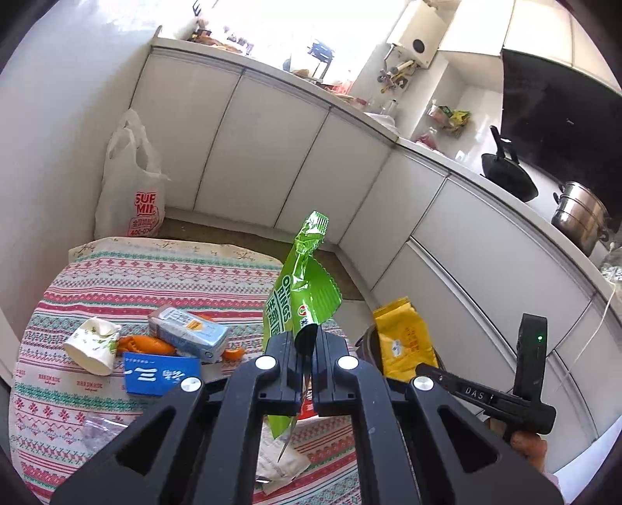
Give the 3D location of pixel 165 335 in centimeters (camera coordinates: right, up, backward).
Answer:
(-19.8, -11.1, -28.2)

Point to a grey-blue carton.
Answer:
[190, 329]

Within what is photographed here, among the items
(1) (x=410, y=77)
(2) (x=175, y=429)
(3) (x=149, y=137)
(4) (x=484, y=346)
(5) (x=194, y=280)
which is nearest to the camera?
(2) (x=175, y=429)

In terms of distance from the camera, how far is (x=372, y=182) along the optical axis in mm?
1178

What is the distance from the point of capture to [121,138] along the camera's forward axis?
0.53 m

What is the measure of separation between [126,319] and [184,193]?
0.75 meters

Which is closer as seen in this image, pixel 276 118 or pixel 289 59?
pixel 276 118

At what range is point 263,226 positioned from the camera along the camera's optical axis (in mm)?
1150

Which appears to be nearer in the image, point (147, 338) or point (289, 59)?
point (147, 338)

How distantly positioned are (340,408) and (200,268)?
0.47 metres

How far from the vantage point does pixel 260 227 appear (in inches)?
45.35

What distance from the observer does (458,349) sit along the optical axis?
25.81 inches

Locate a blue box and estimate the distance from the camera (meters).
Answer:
(159, 374), 0.224 meters

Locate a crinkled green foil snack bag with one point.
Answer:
[301, 291]

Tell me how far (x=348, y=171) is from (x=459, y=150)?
89.4 centimetres

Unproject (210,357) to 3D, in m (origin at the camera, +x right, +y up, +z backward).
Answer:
(-0.125, -0.131, -0.275)

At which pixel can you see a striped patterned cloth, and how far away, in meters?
[116, 271], 0.348 meters

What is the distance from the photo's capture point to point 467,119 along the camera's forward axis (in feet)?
3.83

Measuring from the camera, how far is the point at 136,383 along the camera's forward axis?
19.8 cm

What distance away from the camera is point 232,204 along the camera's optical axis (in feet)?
3.35

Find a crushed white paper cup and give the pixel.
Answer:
(93,343)

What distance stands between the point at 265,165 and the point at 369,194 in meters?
0.56
